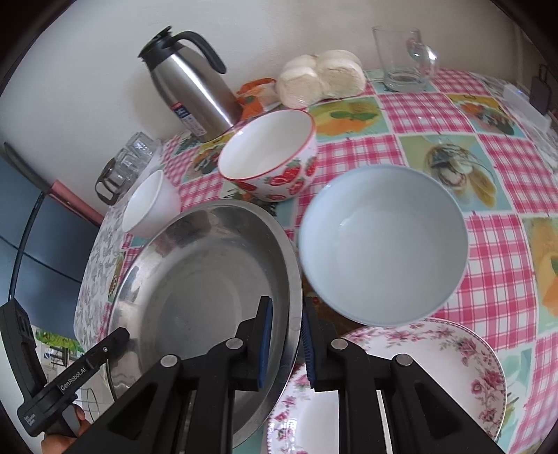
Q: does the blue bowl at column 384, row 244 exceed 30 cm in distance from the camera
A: no
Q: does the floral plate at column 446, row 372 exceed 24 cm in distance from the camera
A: no
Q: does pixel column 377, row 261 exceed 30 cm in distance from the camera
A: no
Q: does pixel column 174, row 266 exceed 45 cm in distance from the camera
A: no
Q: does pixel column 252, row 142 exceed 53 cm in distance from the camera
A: no
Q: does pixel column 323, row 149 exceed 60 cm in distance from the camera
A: no
